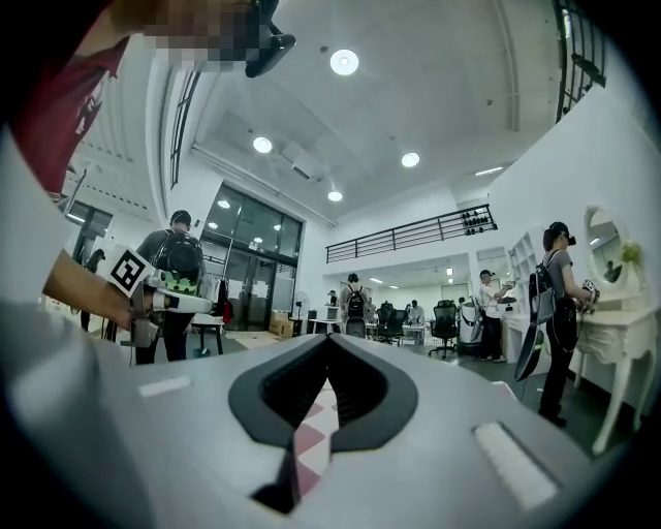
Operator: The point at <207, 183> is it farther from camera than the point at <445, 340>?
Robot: yes
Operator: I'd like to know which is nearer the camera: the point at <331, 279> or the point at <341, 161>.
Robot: the point at <341, 161>
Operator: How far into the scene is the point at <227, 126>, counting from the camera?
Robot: ~3.57 m
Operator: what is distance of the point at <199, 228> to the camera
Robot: ~3.56 m
